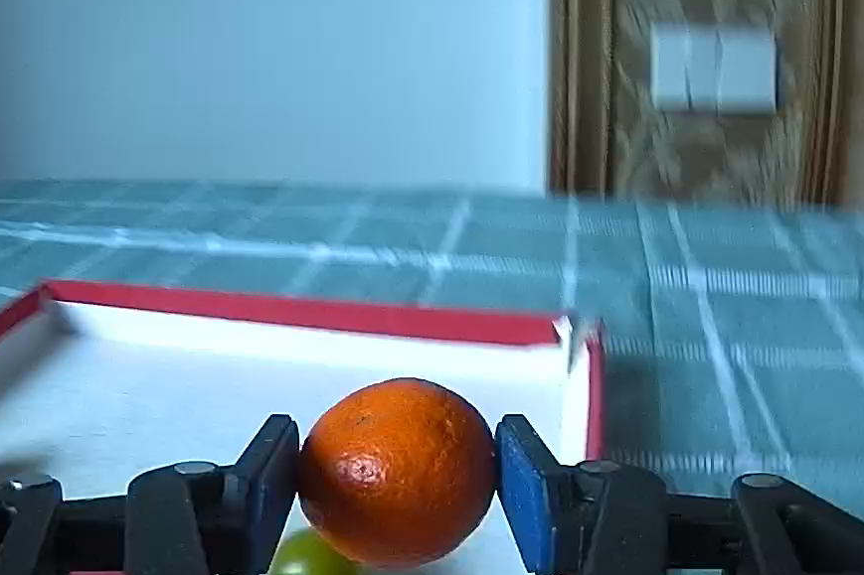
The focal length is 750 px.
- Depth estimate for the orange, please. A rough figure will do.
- ~11 cm
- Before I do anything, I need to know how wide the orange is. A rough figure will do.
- ~3 cm
